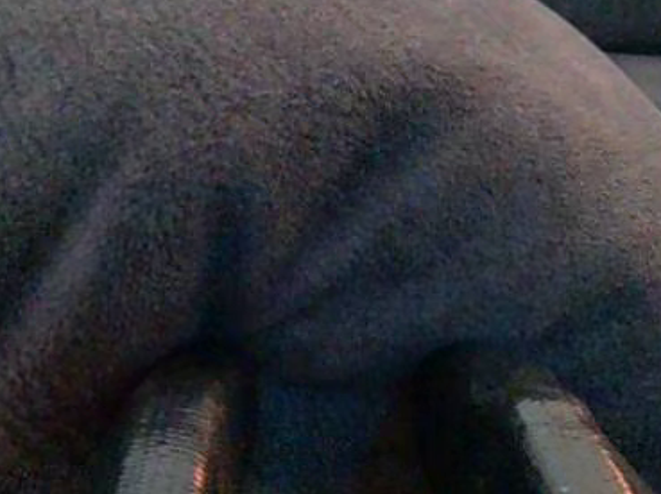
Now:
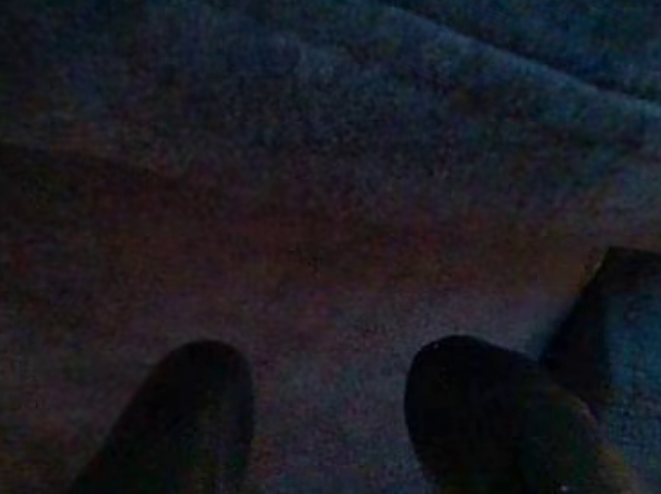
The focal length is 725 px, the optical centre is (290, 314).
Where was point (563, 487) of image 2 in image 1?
on the gripper
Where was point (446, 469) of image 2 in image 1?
on the gripper
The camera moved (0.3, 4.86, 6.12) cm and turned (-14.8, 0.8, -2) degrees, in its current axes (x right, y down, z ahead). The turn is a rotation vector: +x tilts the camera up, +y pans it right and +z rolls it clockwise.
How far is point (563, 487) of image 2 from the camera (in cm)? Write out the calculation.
Match in image 1: it moves with the camera, so can't triangulate
Depth ≈ 6.3 cm
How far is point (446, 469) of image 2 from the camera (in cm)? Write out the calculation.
Match in image 1: it moves with the camera, so can't triangulate
Depth ≈ 9.2 cm
